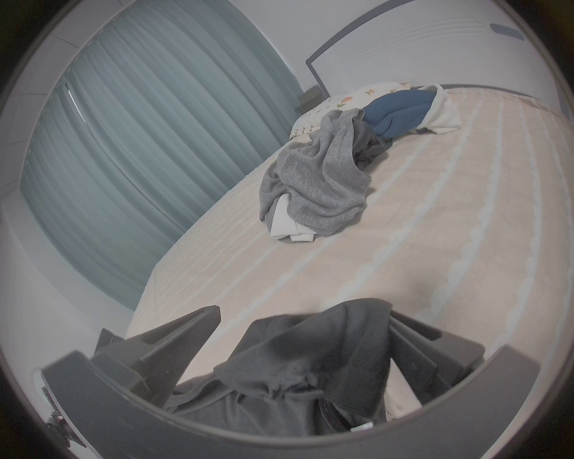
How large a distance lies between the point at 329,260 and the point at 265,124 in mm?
1390

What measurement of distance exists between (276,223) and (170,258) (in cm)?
91.8

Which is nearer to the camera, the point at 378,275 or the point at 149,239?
the point at 378,275

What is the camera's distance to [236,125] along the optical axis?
110.3 centimetres

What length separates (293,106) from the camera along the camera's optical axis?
1.226 m

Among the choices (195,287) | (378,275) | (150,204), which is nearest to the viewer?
(378,275)

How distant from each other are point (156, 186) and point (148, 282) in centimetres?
79.3

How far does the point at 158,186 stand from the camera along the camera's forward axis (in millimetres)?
1078

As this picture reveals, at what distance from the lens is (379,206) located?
8.18 inches

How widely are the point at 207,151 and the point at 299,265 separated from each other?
131.7 cm

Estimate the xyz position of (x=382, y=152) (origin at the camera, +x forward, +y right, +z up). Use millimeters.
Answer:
(262, 193, 157)

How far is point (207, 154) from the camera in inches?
44.32

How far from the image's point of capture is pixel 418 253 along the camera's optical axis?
5.26 inches

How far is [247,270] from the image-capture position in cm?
28.6

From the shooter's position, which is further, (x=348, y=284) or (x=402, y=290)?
(x=348, y=284)

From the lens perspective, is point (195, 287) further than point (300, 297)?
Yes

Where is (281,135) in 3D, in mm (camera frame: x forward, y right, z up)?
(1298, -47, 870)

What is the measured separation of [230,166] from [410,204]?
1342 mm

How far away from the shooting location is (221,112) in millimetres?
1014

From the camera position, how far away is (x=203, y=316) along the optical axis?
72mm

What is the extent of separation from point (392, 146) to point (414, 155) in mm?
78

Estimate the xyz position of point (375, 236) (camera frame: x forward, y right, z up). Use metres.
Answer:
(0.181, 0.114, -0.009)

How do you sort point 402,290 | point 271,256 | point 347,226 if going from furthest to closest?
point 271,256, point 347,226, point 402,290
